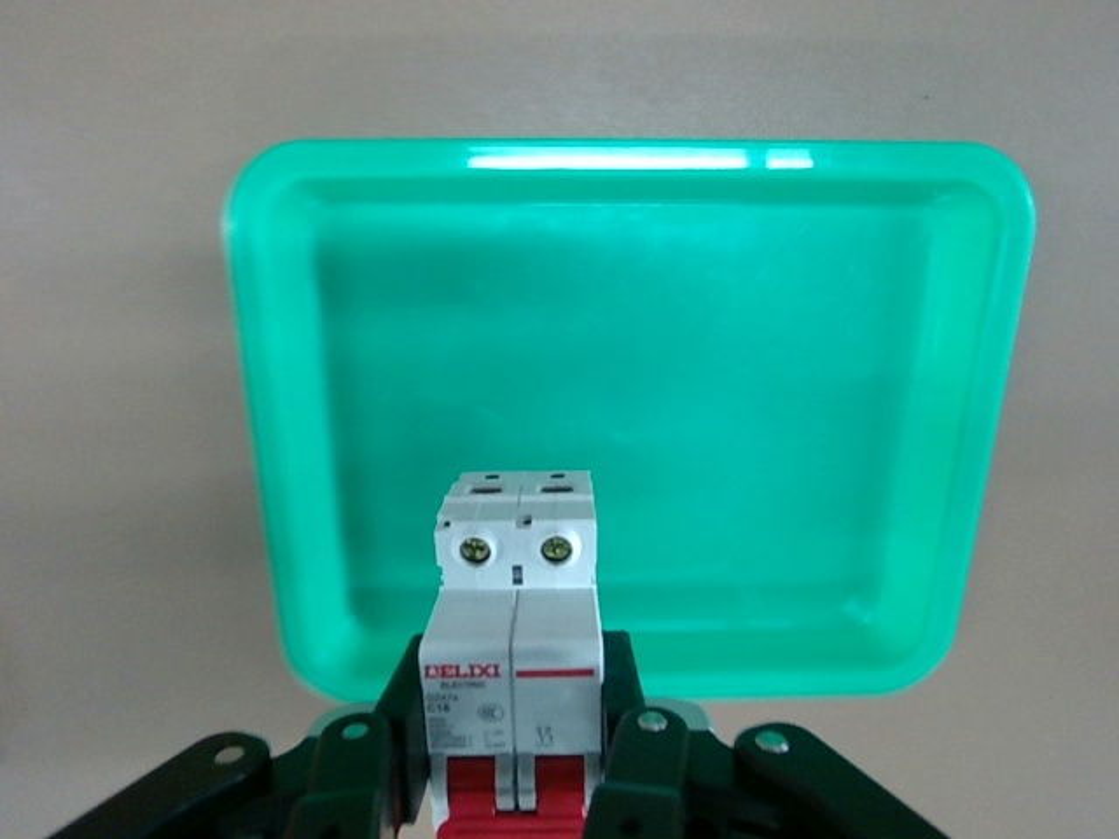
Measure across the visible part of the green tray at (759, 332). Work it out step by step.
Actual size ~ 32.5 cm
Edges: (252, 419), (995, 419)
Size in pixels = 995 - 252 = 743 px
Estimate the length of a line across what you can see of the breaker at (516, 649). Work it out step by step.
Actual size ~ 3.6 cm
Edges: (419, 654), (603, 645)
Size in pixels = sqrt((603 - 419)**2 + (654 - 645)**2) = 184 px
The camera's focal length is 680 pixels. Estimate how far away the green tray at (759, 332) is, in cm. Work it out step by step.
Distance from the camera = focal length * actual size / size in pixels = 680 * 32.5 / 743 = 29.7 cm
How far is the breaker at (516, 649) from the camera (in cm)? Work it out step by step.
Distance from the camera = focal length * actual size / size in pixels = 680 * 3.6 / 184 = 13.3 cm
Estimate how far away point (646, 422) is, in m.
0.323
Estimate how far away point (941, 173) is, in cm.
26.3
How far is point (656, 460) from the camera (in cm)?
32.8
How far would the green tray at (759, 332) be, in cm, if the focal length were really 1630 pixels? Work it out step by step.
Distance from the camera = focal length * actual size / size in pixels = 1630 * 32.5 / 743 = 71.3 cm
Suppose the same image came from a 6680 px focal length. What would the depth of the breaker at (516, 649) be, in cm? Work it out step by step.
Distance from the camera = focal length * actual size / size in pixels = 6680 * 3.6 / 184 = 130.7 cm
